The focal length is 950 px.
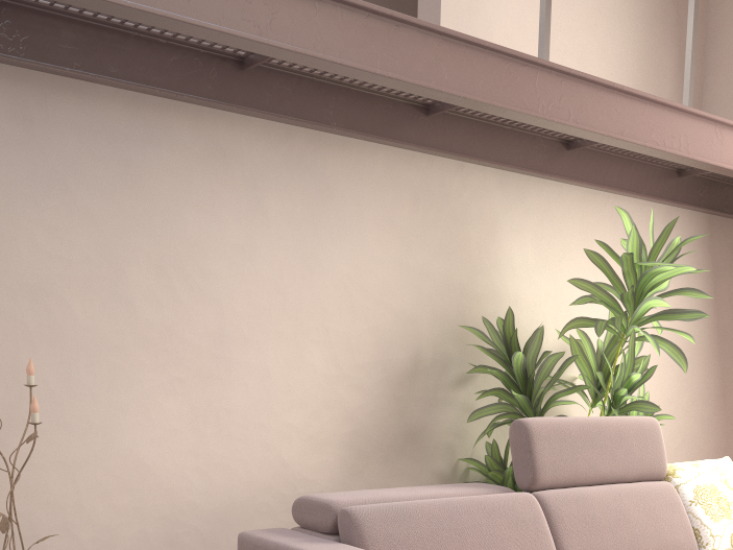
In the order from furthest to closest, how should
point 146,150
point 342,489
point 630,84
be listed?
1. point 630,84
2. point 342,489
3. point 146,150

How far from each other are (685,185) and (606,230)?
683 millimetres

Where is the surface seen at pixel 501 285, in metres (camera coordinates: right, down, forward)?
(0.63, 0.05, 4.49)

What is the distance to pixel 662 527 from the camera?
344 centimetres

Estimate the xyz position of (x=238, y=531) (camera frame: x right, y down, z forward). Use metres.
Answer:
(-0.51, 0.99, 3.61)

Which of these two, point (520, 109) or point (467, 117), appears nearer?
point (520, 109)

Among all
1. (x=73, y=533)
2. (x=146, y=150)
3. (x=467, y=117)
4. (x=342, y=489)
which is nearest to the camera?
(x=73, y=533)

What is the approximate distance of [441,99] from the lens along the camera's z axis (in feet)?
11.4

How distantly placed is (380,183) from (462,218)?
0.47m

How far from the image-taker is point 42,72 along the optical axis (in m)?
3.36

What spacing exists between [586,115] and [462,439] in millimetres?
1479

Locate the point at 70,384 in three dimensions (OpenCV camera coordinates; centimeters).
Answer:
(-101, 38, 330)

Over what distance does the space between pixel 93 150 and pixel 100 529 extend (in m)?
1.29

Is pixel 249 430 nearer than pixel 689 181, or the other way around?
pixel 249 430

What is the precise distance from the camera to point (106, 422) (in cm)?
336

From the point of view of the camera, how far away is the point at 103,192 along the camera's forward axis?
344 centimetres

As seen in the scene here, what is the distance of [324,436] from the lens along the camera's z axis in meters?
3.87

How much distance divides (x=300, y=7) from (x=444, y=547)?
168 centimetres

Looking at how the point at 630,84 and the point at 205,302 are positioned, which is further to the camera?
the point at 630,84

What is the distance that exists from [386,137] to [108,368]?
4.98 feet

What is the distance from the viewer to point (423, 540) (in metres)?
2.80

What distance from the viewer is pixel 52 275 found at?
10.9 ft

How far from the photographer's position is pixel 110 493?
11.0 feet
